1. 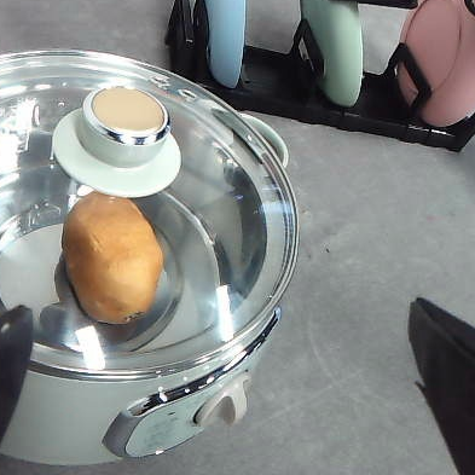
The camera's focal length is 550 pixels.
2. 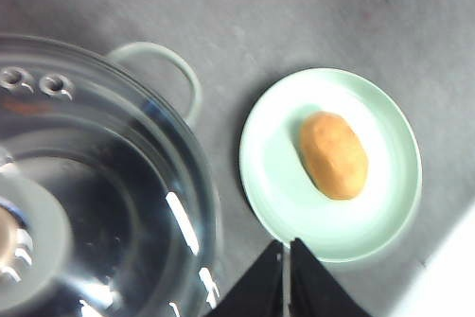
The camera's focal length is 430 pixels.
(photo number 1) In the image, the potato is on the left.
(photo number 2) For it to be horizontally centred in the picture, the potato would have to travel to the left.
